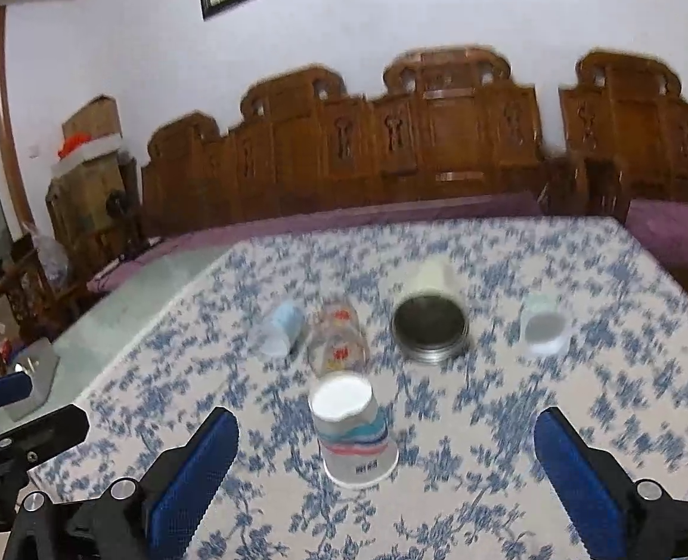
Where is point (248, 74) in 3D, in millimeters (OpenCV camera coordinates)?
(-493, -1013, 1571)

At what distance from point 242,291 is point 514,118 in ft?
4.003

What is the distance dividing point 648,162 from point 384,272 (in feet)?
4.352

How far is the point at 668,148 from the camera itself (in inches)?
39.78

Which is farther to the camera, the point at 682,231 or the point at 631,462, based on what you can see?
the point at 682,231

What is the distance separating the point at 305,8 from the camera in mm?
1348

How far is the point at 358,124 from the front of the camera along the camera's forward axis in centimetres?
147.7

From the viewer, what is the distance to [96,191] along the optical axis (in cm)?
173.8

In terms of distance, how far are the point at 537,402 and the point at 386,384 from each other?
0.168m

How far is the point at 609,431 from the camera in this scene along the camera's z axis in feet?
0.844

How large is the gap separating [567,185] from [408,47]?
91.7cm

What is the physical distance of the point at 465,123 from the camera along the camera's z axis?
1329 mm

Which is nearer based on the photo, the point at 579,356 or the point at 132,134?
the point at 579,356

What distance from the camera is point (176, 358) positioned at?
0.541 m

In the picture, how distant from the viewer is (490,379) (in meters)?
0.368

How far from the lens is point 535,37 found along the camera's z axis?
1.117 meters

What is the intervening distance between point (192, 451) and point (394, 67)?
5.212 feet

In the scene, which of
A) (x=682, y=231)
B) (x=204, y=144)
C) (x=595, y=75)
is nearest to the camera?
(x=682, y=231)

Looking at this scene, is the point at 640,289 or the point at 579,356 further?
the point at 640,289

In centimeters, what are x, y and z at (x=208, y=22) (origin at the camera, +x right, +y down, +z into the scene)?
(-74.6, -135.3, 148.8)

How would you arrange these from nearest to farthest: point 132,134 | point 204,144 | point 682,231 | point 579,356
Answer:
point 579,356
point 682,231
point 204,144
point 132,134

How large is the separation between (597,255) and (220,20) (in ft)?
6.352

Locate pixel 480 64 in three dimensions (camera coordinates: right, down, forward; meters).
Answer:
(0.520, -0.893, 1.237)
